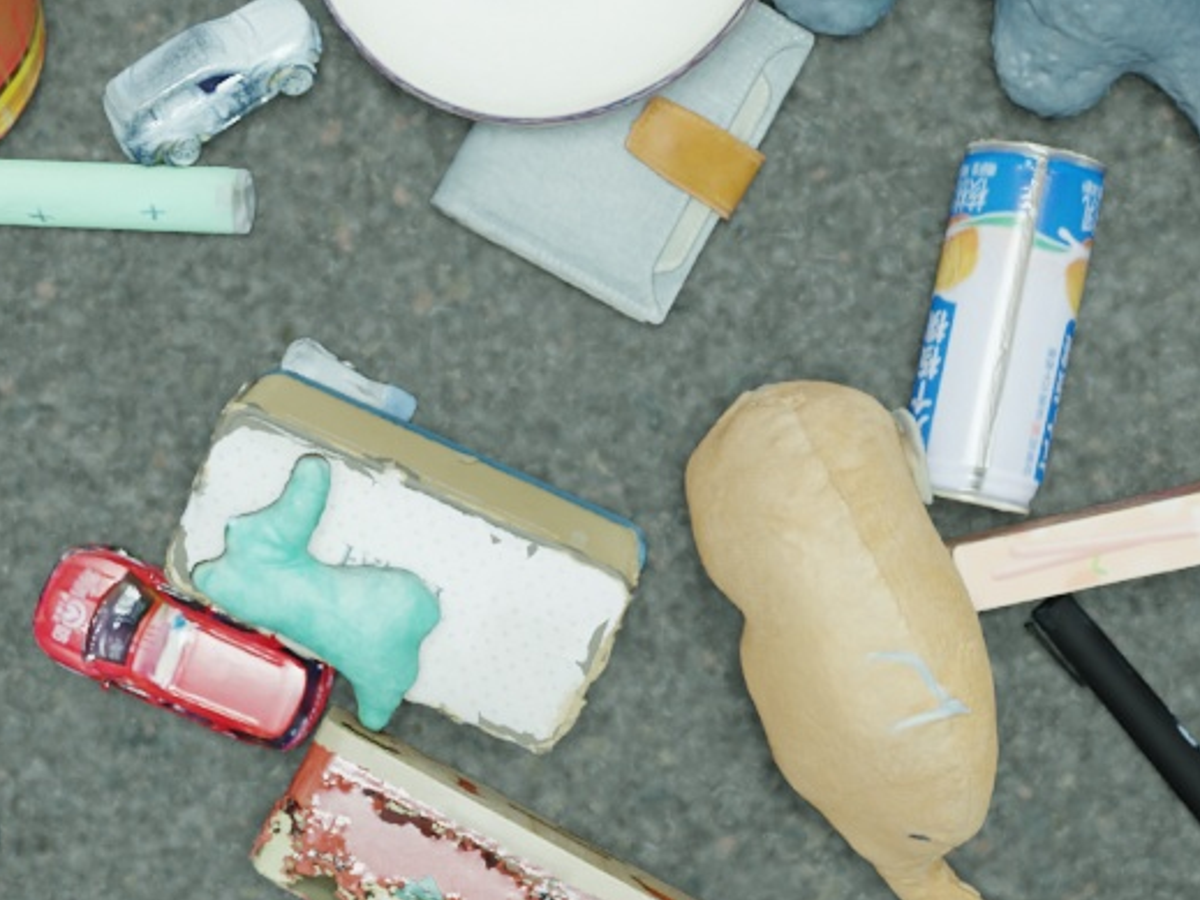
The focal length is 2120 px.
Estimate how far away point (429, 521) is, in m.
0.776
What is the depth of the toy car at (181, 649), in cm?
82.8
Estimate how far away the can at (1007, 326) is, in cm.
80.2
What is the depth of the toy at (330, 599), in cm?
76.5
